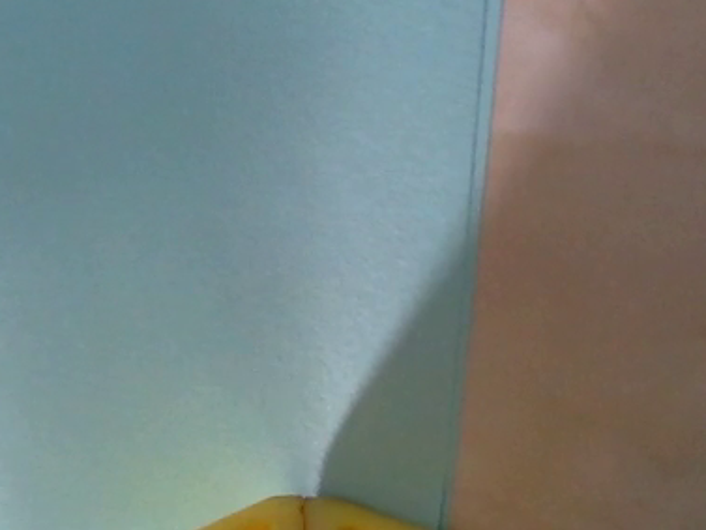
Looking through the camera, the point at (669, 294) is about 0.062 m away.
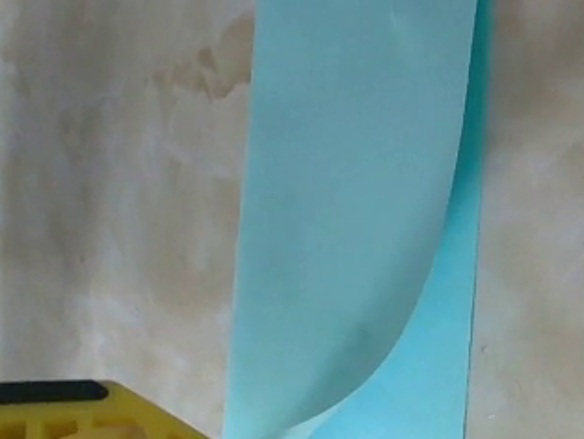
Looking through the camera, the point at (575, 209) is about 0.164 m away.
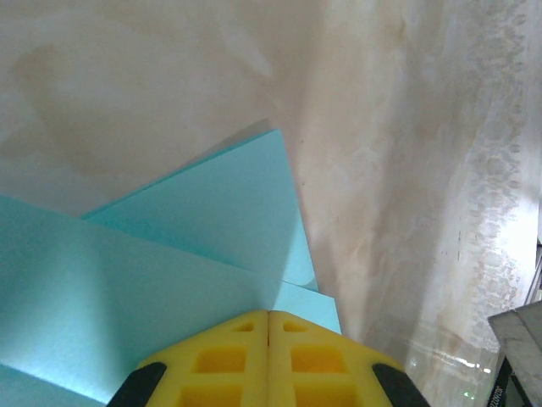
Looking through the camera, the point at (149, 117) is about 0.068 m away.
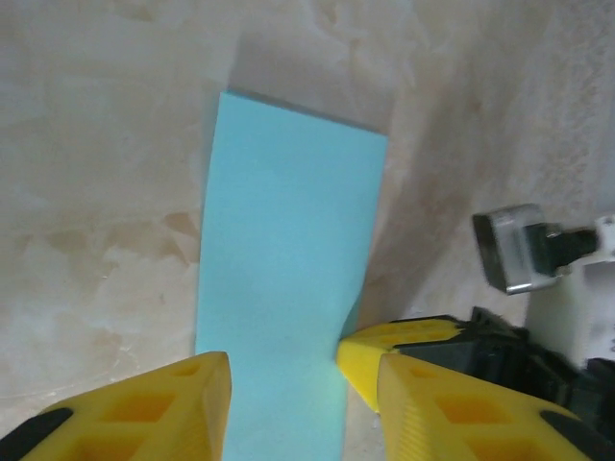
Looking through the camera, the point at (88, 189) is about 0.119 m away.
